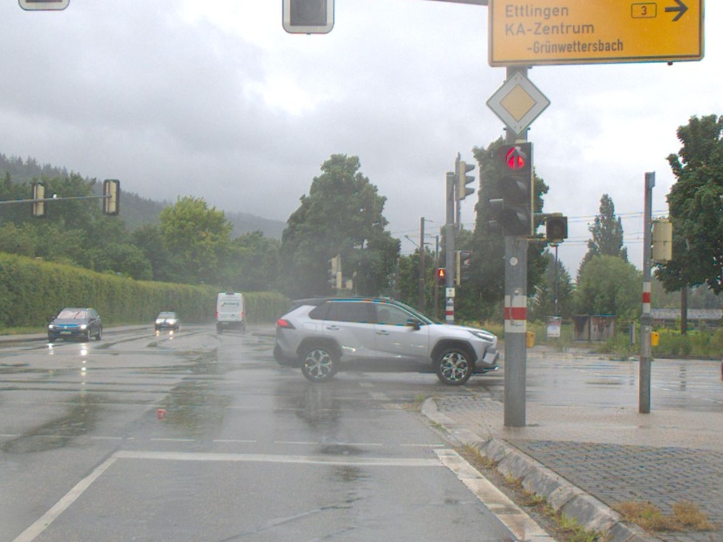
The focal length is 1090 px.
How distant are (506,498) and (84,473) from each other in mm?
3723

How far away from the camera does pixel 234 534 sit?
740cm

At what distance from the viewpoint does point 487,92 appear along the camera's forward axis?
556 inches

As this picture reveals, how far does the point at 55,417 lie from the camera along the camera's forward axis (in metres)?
15.0

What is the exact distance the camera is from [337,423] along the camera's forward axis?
21.9m

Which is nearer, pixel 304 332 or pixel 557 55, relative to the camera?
pixel 557 55

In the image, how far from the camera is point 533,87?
1405 centimetres

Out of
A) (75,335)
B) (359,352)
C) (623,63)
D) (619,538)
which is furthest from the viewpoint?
(75,335)

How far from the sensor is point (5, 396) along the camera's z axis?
59.0 feet

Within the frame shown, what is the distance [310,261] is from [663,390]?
52745 mm

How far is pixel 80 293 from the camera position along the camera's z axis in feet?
248

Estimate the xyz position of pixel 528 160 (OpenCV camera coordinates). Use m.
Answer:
(7.82, -4.91, 52.09)

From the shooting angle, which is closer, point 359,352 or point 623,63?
point 623,63

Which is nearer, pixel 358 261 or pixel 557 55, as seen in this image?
pixel 557 55

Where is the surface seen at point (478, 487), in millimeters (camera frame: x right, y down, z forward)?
(1002, 1775, 9437)

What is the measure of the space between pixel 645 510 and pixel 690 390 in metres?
0.80

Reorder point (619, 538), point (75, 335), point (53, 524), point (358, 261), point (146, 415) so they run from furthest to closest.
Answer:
1. point (358, 261)
2. point (75, 335)
3. point (146, 415)
4. point (53, 524)
5. point (619, 538)

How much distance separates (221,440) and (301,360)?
975cm

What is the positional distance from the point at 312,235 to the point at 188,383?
3768cm

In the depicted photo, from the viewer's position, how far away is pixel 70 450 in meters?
11.3

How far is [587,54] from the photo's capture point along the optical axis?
545 inches

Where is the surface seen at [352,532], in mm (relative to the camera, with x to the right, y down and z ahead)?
(-64, 1710, 7458)

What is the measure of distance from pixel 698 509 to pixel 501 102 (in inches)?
321
